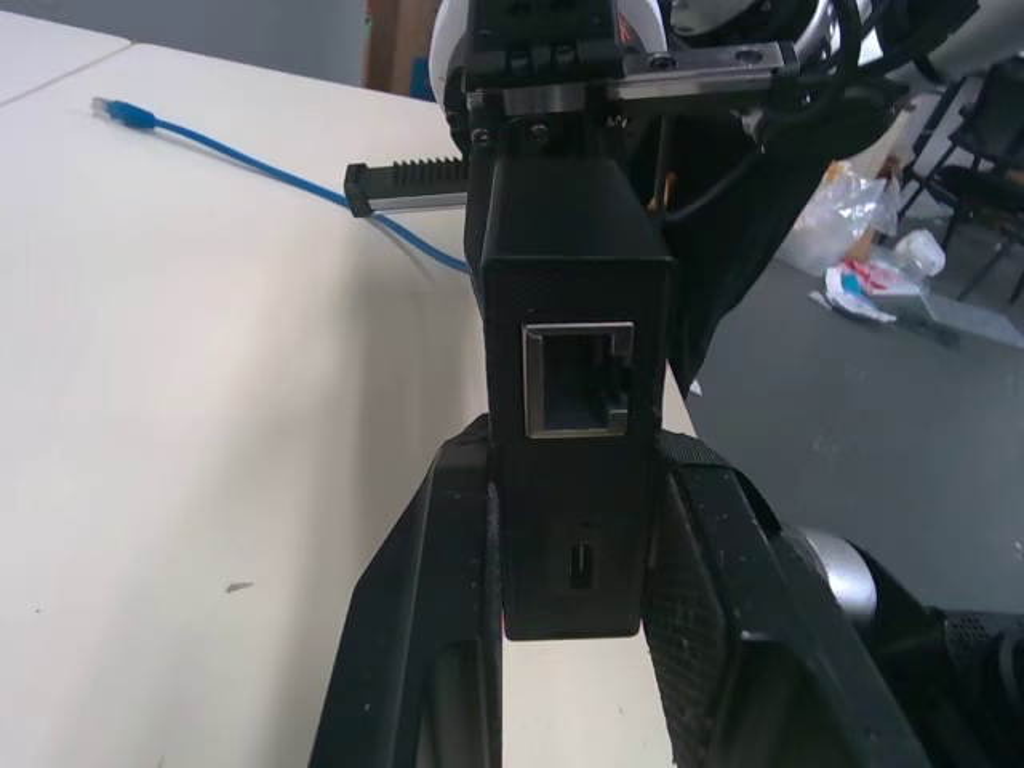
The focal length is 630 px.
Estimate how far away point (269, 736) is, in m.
0.152
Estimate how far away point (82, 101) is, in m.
0.405
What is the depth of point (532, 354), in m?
0.074
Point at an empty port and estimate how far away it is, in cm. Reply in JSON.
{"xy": [576, 378], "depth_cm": 7.6}
